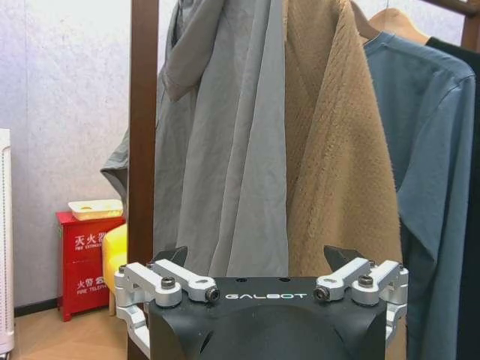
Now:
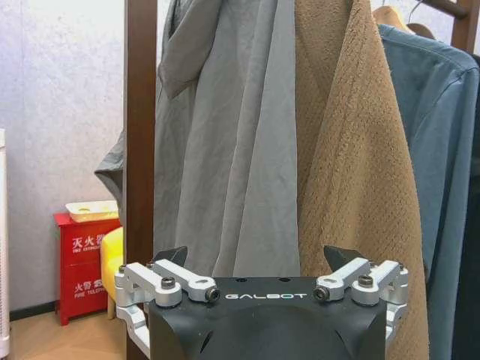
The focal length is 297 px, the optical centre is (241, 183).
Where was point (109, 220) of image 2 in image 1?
[111, 218]
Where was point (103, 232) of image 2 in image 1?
[105, 230]
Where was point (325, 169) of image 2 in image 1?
[313, 168]
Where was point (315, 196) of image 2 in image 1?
[304, 192]
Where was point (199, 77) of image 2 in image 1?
[200, 83]
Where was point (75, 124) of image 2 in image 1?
[77, 124]
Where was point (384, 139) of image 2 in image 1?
[365, 141]
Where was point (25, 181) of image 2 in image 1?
[29, 180]
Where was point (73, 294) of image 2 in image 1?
[76, 291]
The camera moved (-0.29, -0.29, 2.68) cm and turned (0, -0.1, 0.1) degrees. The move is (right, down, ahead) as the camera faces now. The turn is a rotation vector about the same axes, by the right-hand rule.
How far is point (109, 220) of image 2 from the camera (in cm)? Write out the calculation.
Match in image 1: (111, 218)
Lens distortion: small
Corrected for the turn = (111, 218) rotated by (0, 0.1, -0.1) degrees = (112, 218)
Shift in x = 112 - 109 = 3 px, too small to triangulate
Estimated depth ≈ 143.6 cm
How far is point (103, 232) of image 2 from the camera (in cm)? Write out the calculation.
Match in image 1: (105, 230)
Lens distortion: small
Corrected for the turn = (105, 230) rotated by (0, 0.1, -0.1) degrees = (106, 230)
Shift in x = 106 - 103 = 3 px, too small to triangulate
Estimated depth ≈ 143.5 cm
